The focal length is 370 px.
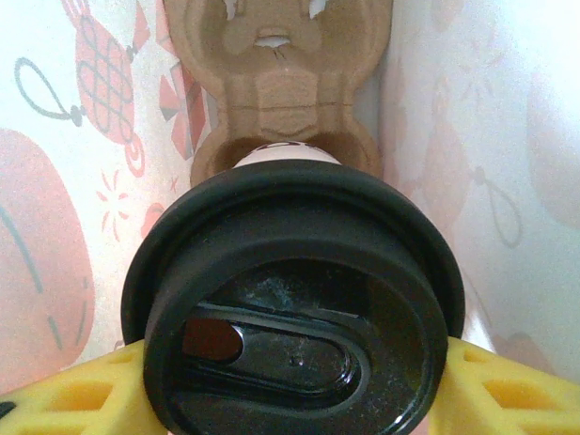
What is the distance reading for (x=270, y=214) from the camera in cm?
7.5

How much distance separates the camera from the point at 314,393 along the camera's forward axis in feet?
0.273

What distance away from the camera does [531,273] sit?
0.084m

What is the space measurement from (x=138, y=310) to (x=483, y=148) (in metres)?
0.100

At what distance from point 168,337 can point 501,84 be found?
0.317 ft

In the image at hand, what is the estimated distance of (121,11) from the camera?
127 mm

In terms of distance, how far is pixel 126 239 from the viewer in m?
0.119

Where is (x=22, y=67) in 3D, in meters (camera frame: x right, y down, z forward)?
(-0.056, -0.031, 0.077)

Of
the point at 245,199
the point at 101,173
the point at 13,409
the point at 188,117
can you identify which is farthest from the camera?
the point at 188,117

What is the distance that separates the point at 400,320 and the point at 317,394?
2.6 centimetres

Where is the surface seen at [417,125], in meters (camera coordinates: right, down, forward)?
(0.052, -0.037, 0.150)

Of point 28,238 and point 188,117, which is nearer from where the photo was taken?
point 28,238

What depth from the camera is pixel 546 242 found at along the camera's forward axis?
78mm

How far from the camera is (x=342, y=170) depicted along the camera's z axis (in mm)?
80

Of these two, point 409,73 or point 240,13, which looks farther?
point 240,13

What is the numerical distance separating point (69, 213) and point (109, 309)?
3.1 centimetres

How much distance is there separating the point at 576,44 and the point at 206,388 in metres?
0.095

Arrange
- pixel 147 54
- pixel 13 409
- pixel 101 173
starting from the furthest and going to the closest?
pixel 147 54
pixel 101 173
pixel 13 409

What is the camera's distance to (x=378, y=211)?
3.21 inches

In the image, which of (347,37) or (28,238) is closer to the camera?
(28,238)

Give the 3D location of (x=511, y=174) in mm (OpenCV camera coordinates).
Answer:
(54, -11, 89)

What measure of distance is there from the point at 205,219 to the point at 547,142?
0.244 ft

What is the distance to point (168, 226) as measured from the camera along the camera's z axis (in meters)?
0.081
